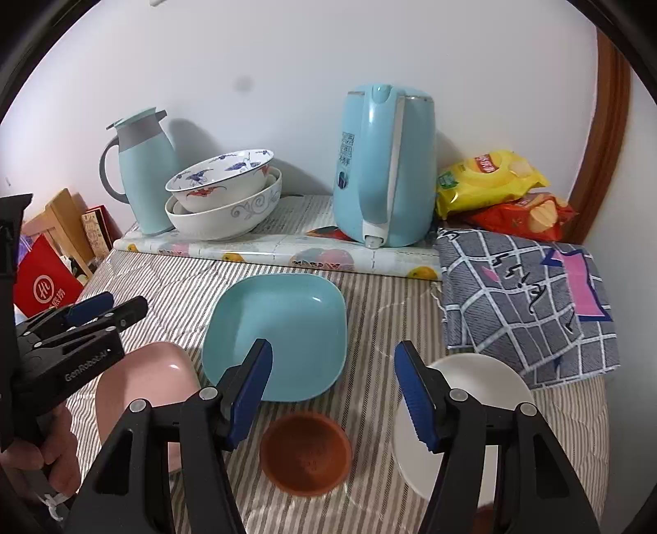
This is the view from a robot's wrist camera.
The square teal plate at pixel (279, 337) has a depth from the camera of 26 centimetres.
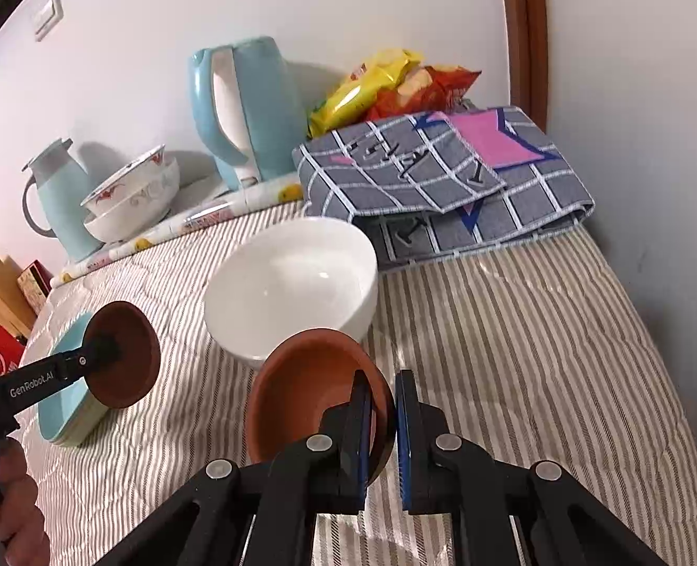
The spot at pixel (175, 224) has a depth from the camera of 39 centimetres.
